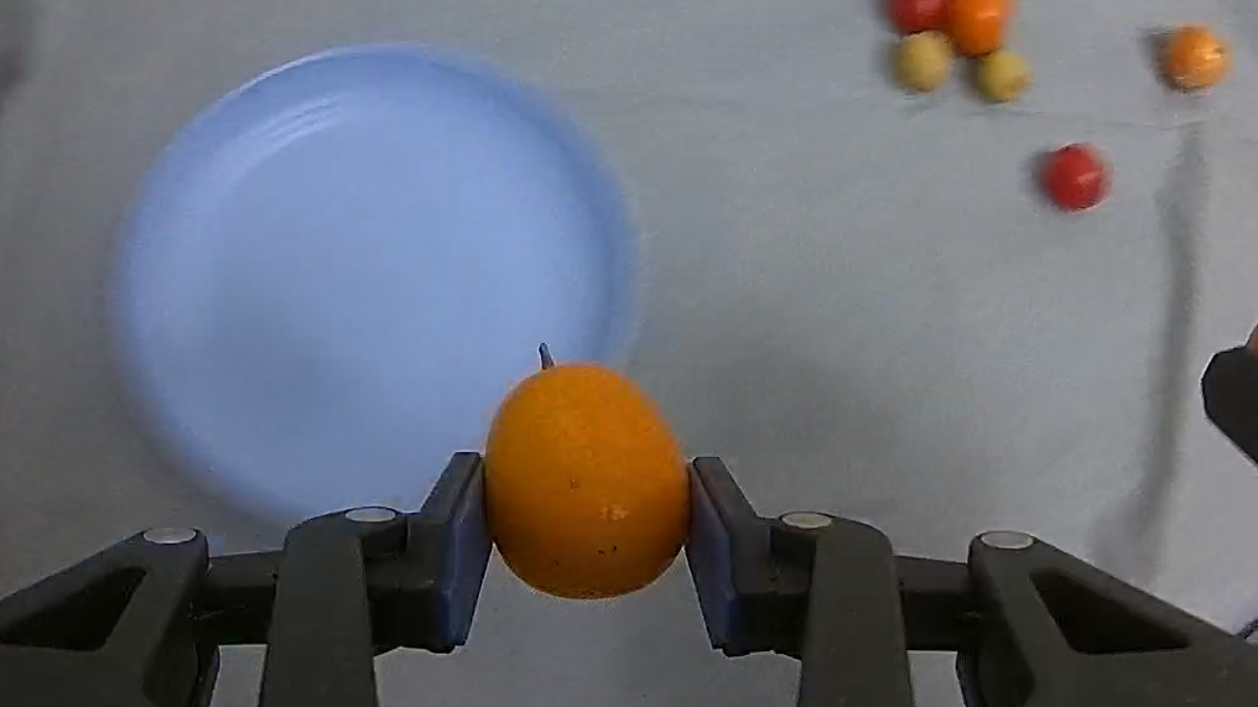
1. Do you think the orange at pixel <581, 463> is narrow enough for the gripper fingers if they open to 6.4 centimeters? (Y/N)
Y
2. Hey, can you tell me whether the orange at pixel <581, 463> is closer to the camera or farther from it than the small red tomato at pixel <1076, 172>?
closer
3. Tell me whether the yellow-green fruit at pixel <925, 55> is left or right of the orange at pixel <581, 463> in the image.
right
